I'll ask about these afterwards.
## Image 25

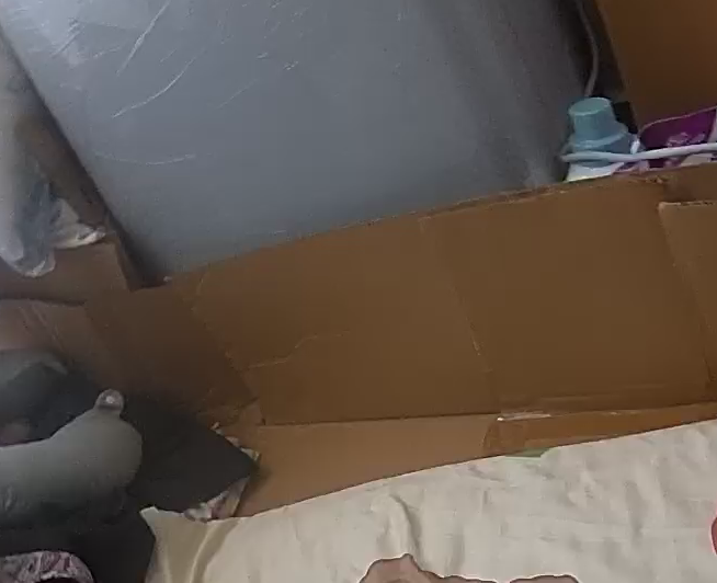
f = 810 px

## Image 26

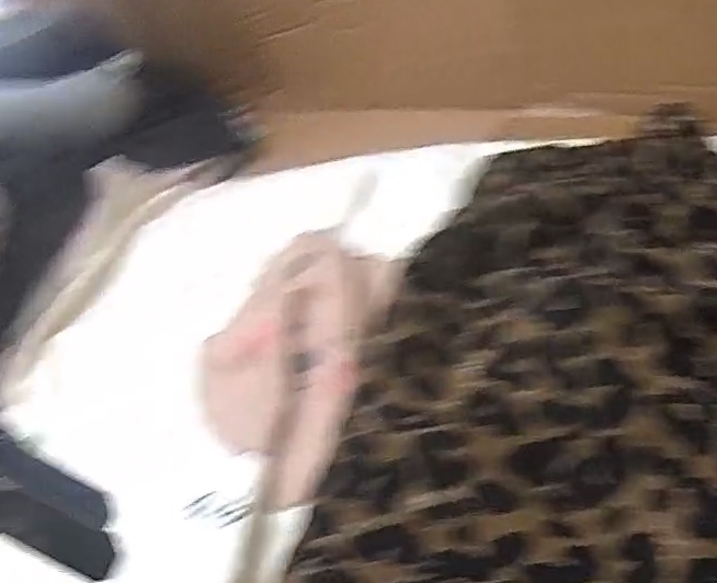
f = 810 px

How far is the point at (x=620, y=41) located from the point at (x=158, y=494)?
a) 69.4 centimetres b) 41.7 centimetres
b
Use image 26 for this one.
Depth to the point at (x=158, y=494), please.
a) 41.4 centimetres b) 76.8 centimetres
a
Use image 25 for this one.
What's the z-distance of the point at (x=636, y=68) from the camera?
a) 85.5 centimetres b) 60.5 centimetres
a
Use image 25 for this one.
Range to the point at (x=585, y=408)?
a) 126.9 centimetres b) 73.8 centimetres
b
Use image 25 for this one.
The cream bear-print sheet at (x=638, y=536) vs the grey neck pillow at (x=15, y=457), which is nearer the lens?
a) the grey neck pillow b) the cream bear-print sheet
b
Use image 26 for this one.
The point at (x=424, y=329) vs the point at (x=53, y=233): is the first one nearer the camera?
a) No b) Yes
b
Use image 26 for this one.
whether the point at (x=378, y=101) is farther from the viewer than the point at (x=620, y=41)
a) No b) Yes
b
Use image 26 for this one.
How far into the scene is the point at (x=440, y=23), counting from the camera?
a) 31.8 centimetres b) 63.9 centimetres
b
